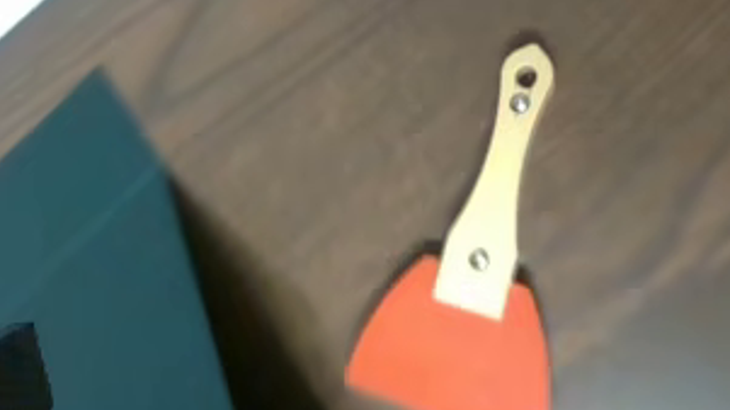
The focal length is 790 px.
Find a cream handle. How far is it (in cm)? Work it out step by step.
Pixel: (474, 285)
Endpoints: (468, 310), (529, 45)
Size in pixels = sqrt((529 - 468)^2 + (310 - 45)^2) = 272 px
Real size ≈ 13.2 cm
Distance from the camera = focal length * real size / size in pixels = 790 * 13.2 / 272 = 38.3 cm
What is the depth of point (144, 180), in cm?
44.6
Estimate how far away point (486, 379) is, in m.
0.372
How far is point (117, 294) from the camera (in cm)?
41.3
